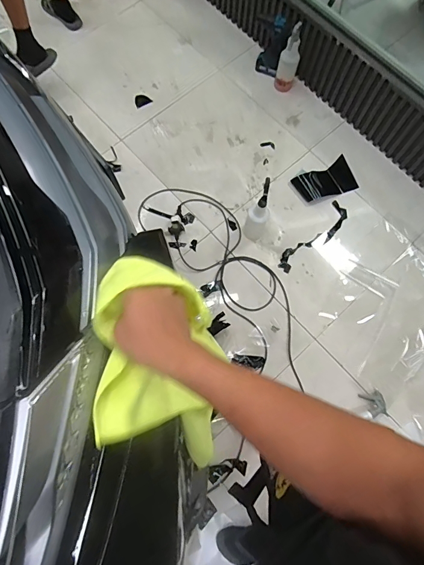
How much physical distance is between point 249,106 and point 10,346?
165.7 cm

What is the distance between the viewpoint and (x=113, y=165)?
1608mm

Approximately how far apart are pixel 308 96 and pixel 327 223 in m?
0.651

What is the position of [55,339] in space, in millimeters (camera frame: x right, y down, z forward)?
(-211, 77, 495)

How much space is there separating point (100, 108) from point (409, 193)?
1445 mm

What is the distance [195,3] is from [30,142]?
6.007ft

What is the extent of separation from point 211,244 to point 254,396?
1186 mm

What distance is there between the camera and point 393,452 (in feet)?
1.001

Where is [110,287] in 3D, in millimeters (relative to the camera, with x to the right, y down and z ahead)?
(-124, 6, 449)

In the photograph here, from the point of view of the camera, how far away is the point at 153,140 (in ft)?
5.406

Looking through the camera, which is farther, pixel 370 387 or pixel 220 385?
pixel 370 387

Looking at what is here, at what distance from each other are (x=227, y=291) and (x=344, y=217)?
60.8 centimetres

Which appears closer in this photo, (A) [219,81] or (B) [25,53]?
(B) [25,53]

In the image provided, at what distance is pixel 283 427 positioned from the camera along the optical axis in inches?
13.14

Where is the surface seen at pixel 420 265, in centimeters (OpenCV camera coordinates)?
(86.2, -7.1, 151.8)

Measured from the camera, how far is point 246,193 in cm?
157.9

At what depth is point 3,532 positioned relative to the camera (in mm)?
320

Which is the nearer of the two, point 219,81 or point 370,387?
point 370,387

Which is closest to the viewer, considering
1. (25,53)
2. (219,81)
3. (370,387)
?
(370,387)

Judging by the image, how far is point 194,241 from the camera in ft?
4.944

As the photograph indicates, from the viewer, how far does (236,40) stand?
1.792 m

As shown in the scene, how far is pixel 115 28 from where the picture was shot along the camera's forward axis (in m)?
1.833

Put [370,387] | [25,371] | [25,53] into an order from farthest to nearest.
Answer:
1. [25,53]
2. [370,387]
3. [25,371]
